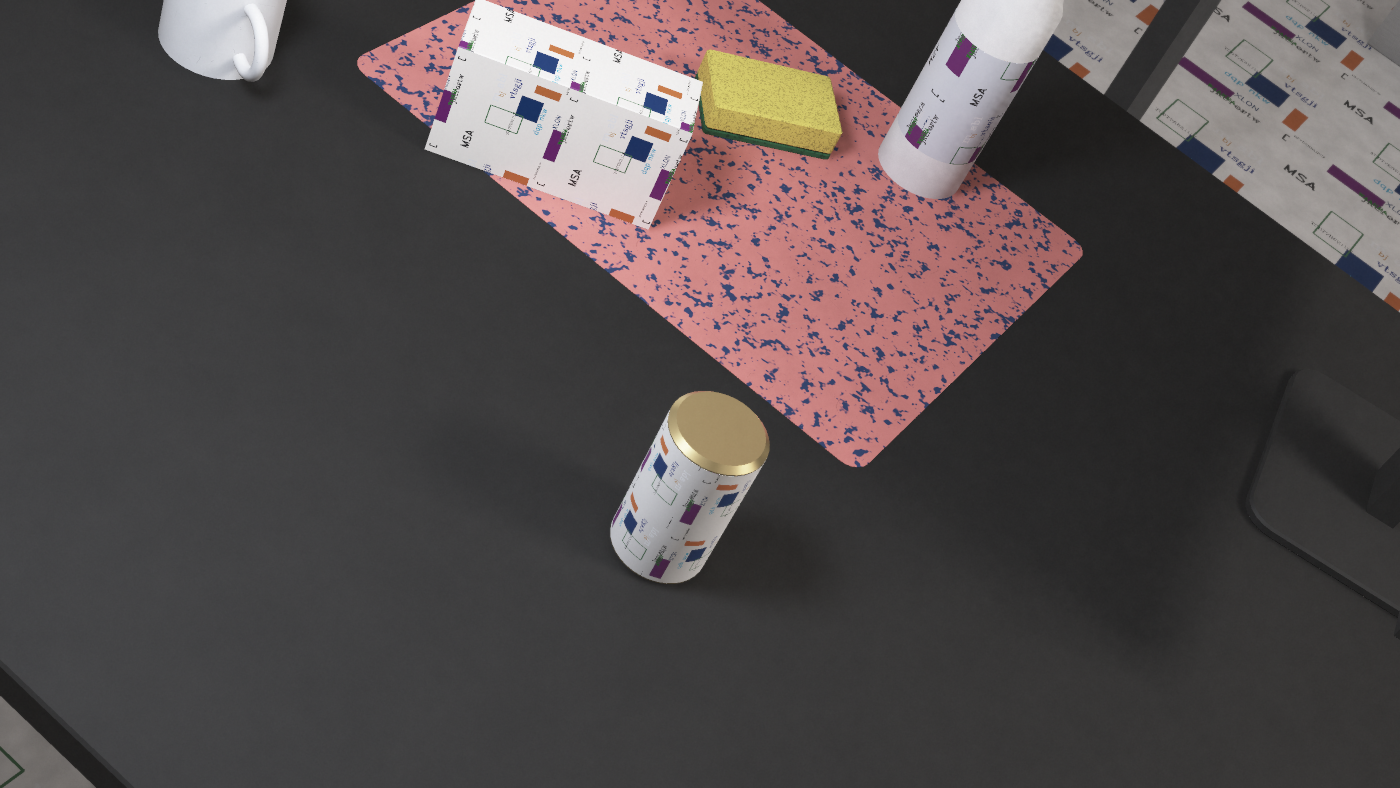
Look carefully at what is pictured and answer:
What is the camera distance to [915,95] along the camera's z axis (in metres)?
1.54

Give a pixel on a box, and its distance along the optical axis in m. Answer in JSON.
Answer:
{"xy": [564, 114], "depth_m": 1.360}

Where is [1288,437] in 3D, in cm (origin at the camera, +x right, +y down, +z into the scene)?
(47.6, 3.5, 152.1)

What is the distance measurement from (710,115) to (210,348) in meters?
0.49

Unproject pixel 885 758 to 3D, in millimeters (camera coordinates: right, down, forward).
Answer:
(116, 228, 1178)

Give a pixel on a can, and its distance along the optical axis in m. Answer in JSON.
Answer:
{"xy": [689, 486], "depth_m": 1.135}

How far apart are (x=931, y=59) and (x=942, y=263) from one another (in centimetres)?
16.5

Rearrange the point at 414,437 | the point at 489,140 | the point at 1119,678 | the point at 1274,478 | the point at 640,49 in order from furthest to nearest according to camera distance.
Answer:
the point at 640,49 → the point at 1274,478 → the point at 489,140 → the point at 1119,678 → the point at 414,437

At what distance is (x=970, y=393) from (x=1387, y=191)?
2.62 metres

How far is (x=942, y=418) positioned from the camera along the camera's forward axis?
1.41m

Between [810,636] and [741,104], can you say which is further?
[741,104]

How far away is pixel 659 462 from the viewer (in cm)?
114.5

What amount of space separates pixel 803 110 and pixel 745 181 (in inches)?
3.41

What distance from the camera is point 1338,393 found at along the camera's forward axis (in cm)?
158.5

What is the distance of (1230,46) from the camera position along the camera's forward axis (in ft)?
12.85

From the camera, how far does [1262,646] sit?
136.4 centimetres

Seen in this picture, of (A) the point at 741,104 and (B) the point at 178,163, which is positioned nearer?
(B) the point at 178,163

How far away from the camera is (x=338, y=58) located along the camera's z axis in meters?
1.43

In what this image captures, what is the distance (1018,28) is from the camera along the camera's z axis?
145.3cm
